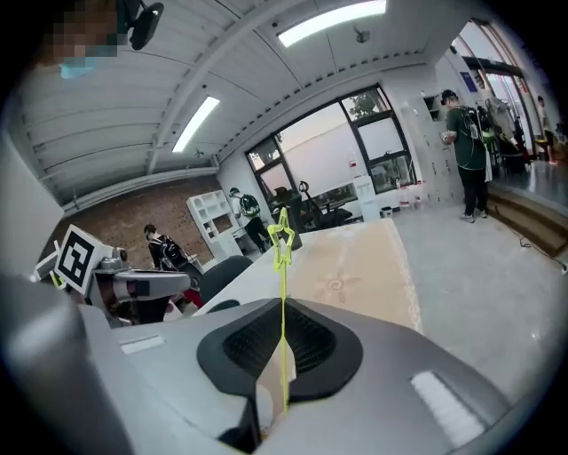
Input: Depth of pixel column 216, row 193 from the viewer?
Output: ~3252 millimetres.
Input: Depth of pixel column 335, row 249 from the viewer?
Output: ~456 millimetres.
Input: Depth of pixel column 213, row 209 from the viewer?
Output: ~3147 millimetres.
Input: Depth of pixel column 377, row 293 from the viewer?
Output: ~218 millimetres.
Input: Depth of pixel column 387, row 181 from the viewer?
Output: ~2215 millimetres.
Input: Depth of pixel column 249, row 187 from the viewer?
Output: ~3253 millimetres.
